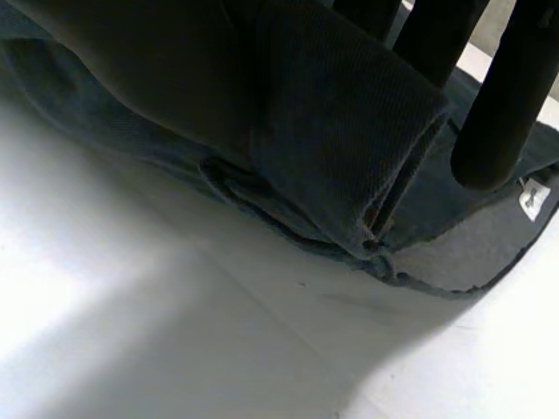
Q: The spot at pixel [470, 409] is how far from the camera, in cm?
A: 20.8 centimeters
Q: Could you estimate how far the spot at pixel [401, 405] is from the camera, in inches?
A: 7.8 inches
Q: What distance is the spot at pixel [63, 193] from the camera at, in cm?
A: 21.0 centimeters
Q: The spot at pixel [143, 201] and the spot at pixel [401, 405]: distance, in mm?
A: 129 millimeters
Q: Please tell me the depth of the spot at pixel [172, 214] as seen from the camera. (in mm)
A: 220 millimeters
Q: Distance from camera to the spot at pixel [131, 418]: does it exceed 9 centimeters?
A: yes
